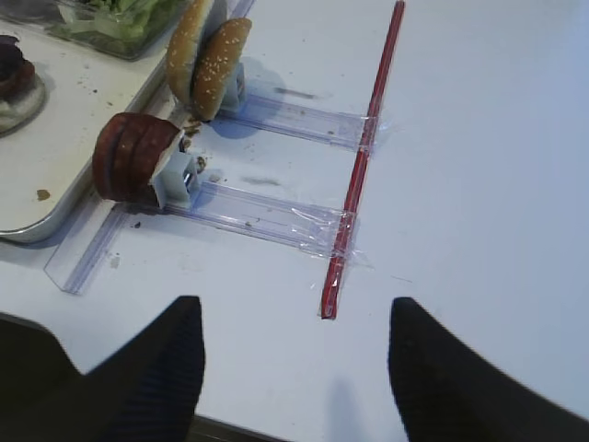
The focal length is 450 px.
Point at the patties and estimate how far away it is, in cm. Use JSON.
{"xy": [132, 168], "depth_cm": 28.0}
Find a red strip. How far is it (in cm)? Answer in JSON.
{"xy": [361, 161], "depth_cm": 36.3}
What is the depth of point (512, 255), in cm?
32.1
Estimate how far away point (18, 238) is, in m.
0.278
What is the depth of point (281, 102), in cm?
39.8
